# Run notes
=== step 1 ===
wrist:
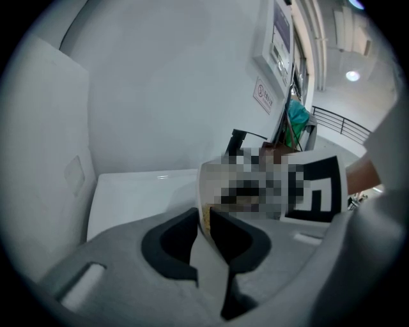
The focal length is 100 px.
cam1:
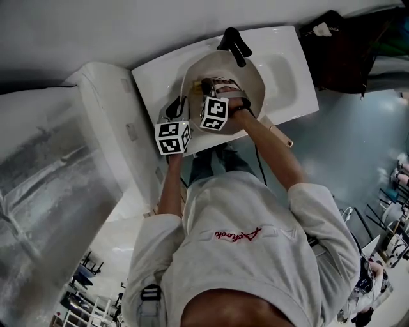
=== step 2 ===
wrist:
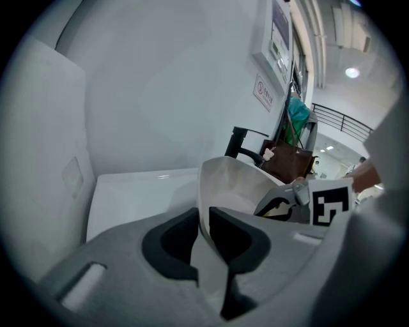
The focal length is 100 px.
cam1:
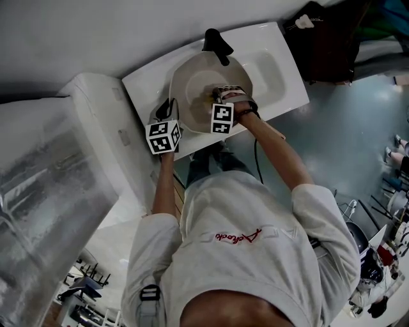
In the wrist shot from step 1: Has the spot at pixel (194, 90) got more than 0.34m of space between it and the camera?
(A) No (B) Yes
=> (A) No
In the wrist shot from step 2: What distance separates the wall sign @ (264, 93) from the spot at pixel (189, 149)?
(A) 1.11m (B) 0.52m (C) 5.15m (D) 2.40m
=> (B) 0.52m
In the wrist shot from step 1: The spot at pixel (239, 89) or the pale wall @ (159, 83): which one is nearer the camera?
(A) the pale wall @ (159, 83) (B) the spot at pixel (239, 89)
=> (A) the pale wall @ (159, 83)
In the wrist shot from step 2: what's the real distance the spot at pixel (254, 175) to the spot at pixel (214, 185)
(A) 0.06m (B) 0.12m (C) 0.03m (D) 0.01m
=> (B) 0.12m
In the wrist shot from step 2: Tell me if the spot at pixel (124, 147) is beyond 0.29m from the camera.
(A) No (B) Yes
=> (A) No
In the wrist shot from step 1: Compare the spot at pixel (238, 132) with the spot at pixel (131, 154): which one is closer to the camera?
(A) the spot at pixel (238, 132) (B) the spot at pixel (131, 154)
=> (B) the spot at pixel (131, 154)
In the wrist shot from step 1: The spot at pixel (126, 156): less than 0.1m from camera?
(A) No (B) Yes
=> (A) No
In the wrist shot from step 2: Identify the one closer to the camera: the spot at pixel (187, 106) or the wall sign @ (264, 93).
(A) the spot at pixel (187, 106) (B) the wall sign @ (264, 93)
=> (A) the spot at pixel (187, 106)
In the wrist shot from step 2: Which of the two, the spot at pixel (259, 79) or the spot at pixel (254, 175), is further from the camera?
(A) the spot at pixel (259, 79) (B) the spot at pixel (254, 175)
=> (A) the spot at pixel (259, 79)
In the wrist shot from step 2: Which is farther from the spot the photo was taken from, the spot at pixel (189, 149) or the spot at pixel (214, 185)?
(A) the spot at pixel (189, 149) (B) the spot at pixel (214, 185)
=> (A) the spot at pixel (189, 149)
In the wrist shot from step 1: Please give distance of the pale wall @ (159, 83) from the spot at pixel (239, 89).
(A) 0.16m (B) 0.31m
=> (B) 0.31m
